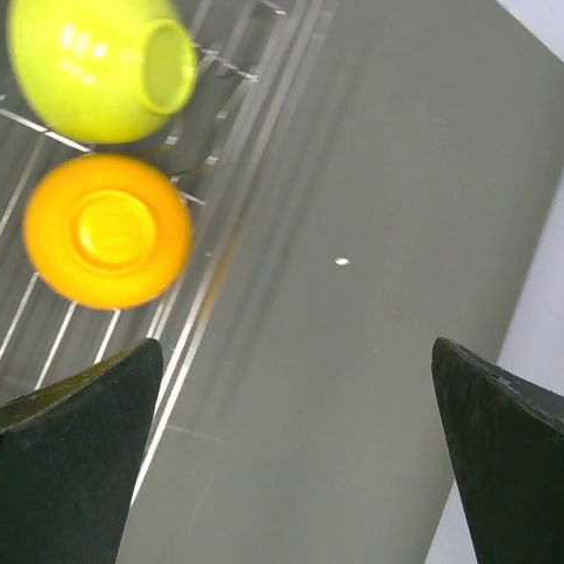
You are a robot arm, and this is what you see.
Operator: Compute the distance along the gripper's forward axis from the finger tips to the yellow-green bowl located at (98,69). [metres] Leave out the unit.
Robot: 0.168
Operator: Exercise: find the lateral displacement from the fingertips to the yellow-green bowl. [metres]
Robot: left 0.109
